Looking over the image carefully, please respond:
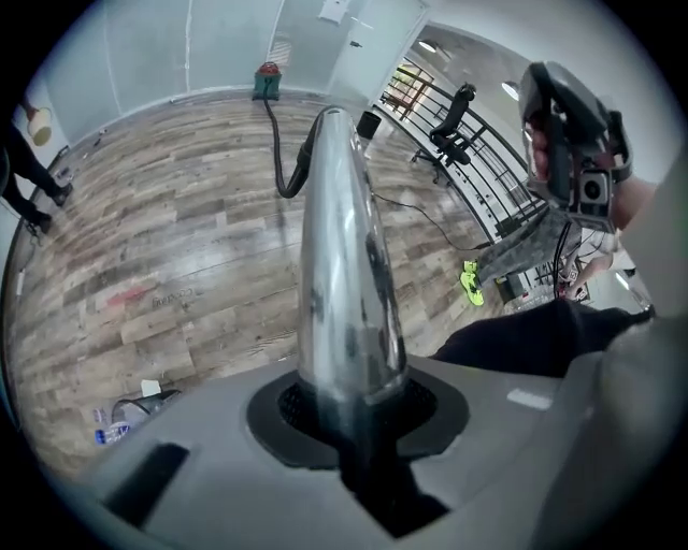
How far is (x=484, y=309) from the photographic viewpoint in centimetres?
118.7

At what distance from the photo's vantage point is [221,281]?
1.907 ft

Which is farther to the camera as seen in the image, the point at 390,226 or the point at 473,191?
the point at 473,191

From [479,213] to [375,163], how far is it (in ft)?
5.64

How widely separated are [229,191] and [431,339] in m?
1.45

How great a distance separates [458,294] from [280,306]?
121.9 cm

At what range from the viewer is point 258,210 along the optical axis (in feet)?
2.50

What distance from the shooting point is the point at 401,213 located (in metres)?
1.19

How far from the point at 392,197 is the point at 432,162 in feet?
4.39

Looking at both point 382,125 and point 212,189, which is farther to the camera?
point 382,125

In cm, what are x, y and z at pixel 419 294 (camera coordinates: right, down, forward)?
(43.5, 14.4, 94.9)

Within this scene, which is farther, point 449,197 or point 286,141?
point 449,197

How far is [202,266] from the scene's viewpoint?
566 mm

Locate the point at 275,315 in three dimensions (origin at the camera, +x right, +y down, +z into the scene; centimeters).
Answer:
(-30.3, 18.0, 62.2)

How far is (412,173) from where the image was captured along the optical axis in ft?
5.21

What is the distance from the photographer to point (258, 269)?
66.2 centimetres

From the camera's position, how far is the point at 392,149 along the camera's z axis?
5.505ft
